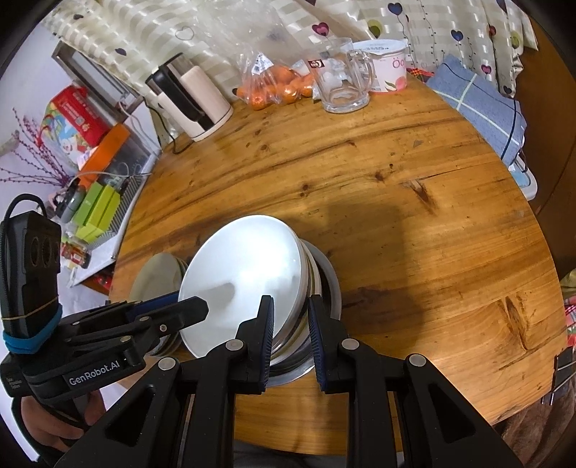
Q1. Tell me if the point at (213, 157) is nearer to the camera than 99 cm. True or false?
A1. True.

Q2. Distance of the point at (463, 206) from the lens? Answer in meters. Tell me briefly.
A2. The point at (463, 206) is at a depth of 0.167 m.

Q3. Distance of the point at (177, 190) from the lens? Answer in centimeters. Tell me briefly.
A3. From where the picture was taken, the point at (177, 190) is about 42.7 cm away.

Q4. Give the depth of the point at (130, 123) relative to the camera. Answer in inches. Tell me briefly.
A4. In camera coordinates, the point at (130, 123) has a depth of 23.6 in.

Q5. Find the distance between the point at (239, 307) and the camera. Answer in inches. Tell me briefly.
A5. Relative to the camera, the point at (239, 307) sits at a depth of 6.9 in.

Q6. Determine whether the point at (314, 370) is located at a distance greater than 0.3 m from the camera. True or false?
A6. False.

